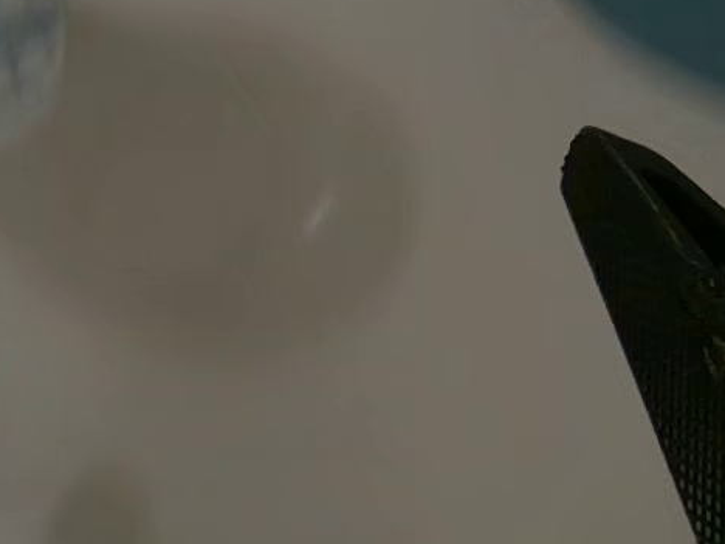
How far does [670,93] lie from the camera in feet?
0.747

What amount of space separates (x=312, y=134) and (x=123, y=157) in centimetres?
3.9

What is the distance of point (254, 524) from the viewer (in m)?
0.164

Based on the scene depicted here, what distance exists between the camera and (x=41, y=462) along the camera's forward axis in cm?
16.3

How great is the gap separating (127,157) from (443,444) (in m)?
0.082

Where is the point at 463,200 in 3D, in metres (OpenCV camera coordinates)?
(0.018, -0.014, 0.205)

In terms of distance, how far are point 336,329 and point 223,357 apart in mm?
21

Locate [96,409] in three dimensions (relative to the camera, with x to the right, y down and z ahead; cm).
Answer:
(-4.5, 2.4, 16.9)

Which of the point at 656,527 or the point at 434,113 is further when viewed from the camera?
the point at 434,113

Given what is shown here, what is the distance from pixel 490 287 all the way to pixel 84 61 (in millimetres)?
96

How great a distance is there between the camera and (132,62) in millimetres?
213

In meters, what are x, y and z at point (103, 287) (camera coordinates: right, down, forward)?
(-0.048, 0.003, 0.182)

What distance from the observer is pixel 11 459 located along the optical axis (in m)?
0.162

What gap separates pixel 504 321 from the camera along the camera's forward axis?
192 mm

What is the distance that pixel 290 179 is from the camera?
20.2cm

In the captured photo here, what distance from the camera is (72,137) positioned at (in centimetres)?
19.9

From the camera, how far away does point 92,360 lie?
0.570 feet

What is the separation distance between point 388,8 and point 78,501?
131mm

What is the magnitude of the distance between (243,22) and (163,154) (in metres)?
0.042
